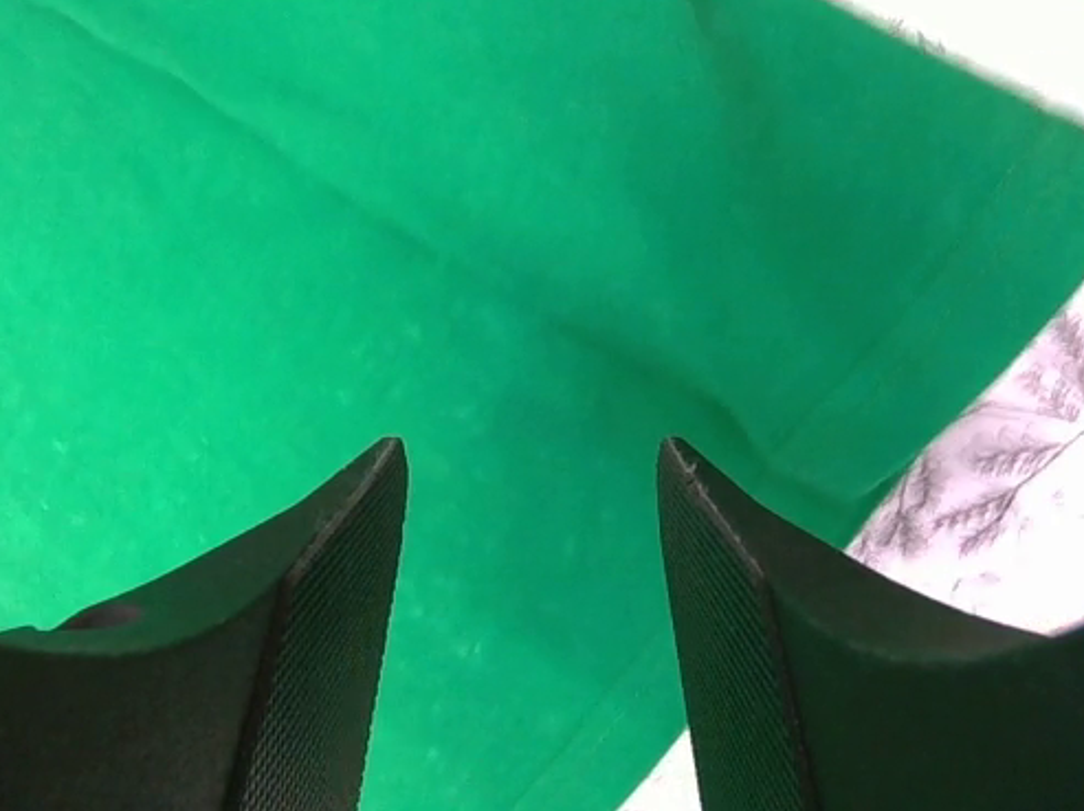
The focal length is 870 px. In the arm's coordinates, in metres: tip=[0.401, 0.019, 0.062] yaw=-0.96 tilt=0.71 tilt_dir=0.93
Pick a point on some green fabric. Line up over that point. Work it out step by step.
Green fabric: at (275, 139)
Going straight down, the gripper lands at: (588, 390)
Error right in the picture ≈ -0.073 m
Error up in the picture ≈ 0.056 m
Picture right, in the arm's axes = (cos(yaw), sin(yaw)) = (cos(-0.96), sin(-0.96)) = (0.574, -0.819)
Picture up, in the arm's axes = (-sin(yaw), cos(yaw)) = (0.819, 0.574)
Move = error right × picture right + error up × picture up = -0.073 × (0.574, -0.819) + 0.056 × (0.819, 0.574) = (0.004, 0.092) m
Target = tip + move = (0.401, 0.019) + (0.004, 0.092) = (0.405, 0.111) m
Distance to move = √(0.004² + 0.092²) = 0.092 m
Lined up before moving (within 0.02 m)? 0.092 ≥ 0.02, so no
